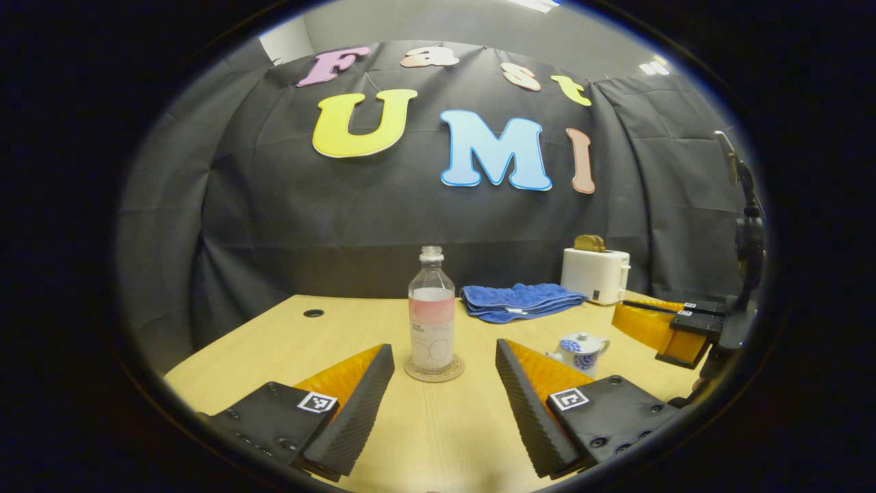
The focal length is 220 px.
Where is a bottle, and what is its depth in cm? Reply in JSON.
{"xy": [430, 288], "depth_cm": 26.6}
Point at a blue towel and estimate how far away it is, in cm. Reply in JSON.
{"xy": [500, 305], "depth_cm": 50.8}
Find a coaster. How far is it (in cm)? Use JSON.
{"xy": [427, 377], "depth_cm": 27.1}
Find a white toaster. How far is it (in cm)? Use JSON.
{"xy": [594, 269], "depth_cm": 53.1}
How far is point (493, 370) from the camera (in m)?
0.29
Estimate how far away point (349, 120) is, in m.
0.55
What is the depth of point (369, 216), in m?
0.59
